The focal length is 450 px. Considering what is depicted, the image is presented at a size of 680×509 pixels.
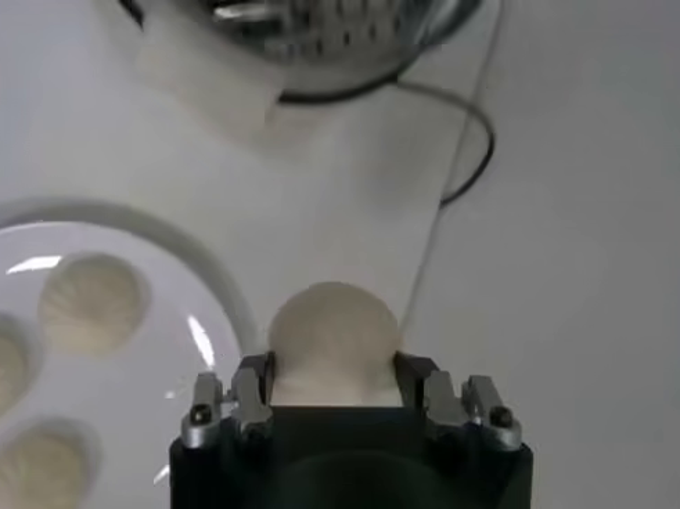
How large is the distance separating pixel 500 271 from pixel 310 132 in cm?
27.9

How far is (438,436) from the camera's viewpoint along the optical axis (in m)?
0.15

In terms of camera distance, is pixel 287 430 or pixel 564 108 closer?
pixel 287 430

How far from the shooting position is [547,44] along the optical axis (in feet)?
1.83

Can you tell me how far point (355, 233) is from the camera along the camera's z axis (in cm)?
53.9

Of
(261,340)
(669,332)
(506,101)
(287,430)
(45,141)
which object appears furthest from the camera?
(669,332)

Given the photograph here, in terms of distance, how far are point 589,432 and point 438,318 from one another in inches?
10.85

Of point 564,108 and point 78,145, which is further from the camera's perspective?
point 564,108

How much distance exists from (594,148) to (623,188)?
2.87 inches

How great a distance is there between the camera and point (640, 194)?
624 millimetres

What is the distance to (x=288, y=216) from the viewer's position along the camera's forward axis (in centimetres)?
50.5

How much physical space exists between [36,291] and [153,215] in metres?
0.12

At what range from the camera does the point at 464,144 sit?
0.58 meters

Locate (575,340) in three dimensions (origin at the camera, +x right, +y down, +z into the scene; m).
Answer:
(0.302, 0.112, 0.599)

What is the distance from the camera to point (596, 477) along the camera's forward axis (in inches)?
24.13

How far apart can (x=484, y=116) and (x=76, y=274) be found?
1.595 feet

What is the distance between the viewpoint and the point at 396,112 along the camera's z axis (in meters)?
0.56

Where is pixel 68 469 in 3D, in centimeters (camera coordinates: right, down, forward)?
(-25.5, 20.3, 40.8)

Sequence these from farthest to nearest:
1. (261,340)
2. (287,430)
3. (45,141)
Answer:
(261,340)
(45,141)
(287,430)

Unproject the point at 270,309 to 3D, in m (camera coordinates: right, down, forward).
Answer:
(-0.077, 0.060, 0.497)

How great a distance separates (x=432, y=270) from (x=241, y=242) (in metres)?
0.22

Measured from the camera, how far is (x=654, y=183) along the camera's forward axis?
0.63 m

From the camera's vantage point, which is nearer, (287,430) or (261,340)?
(287,430)
